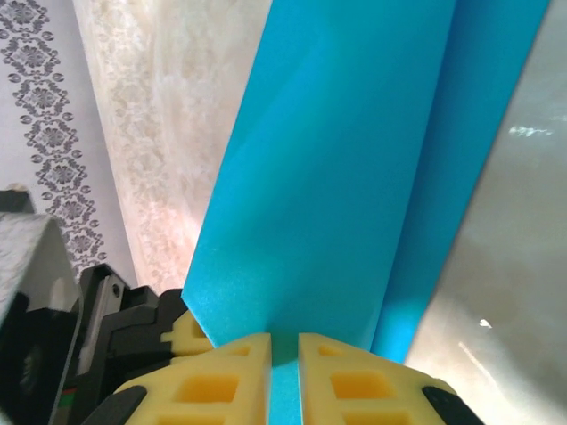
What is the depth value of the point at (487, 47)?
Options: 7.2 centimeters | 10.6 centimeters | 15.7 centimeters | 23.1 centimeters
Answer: 7.2 centimeters
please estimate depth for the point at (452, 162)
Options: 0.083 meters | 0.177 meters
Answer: 0.083 meters
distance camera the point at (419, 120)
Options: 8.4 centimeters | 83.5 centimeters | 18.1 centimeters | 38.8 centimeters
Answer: 8.4 centimeters
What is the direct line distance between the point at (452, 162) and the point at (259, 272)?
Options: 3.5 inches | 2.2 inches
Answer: 2.2 inches
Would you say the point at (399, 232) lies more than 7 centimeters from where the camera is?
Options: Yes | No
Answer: Yes
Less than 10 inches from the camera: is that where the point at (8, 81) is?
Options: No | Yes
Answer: No
